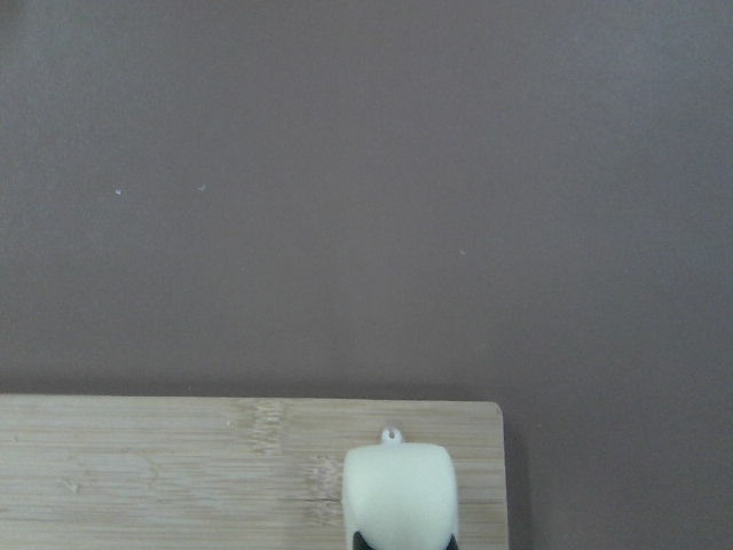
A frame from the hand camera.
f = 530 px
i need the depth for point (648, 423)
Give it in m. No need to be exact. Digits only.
0.21
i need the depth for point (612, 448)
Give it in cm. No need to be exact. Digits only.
21
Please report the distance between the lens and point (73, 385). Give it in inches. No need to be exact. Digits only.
8
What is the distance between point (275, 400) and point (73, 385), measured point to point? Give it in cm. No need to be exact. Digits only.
9
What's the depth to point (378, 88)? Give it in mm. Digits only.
245
